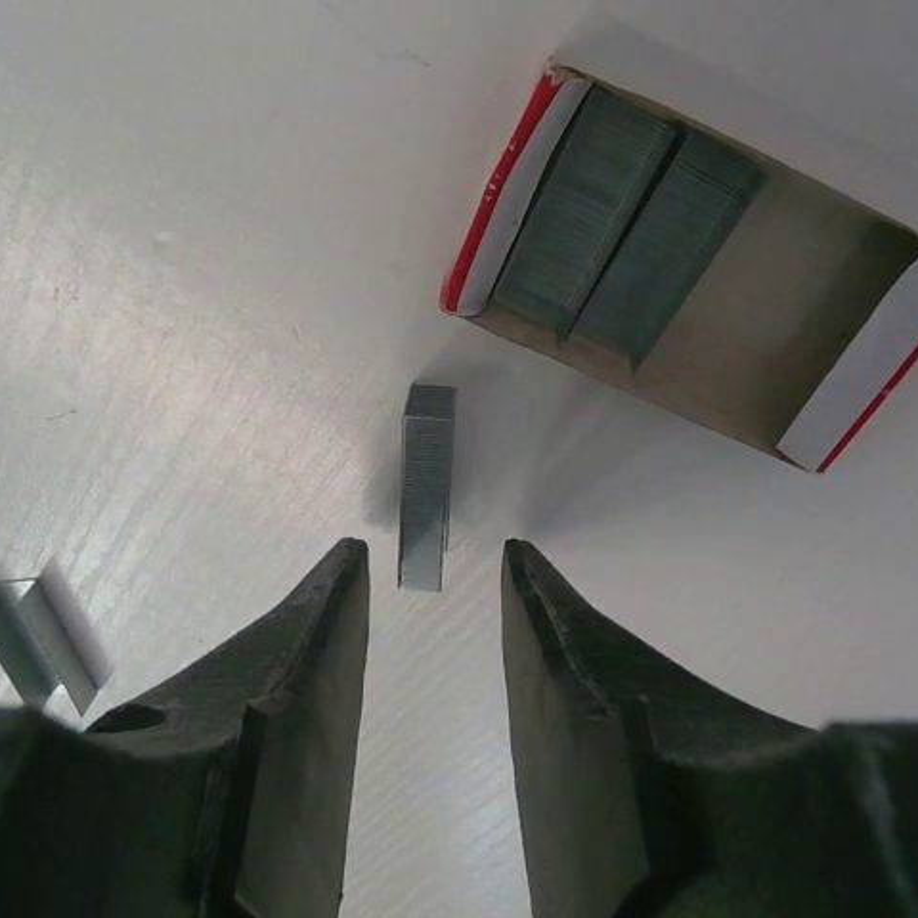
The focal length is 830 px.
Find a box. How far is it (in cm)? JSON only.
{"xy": [821, 301], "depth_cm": 12.4}
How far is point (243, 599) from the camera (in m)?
0.17
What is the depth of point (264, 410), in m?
0.15
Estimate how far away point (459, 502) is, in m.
0.15
